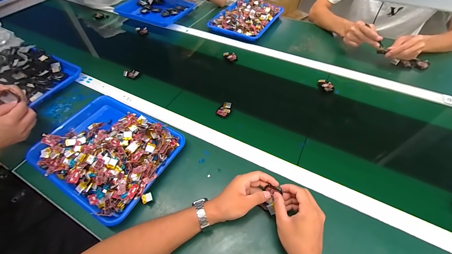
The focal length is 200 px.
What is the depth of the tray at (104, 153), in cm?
50.7
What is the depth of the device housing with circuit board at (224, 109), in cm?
60.0
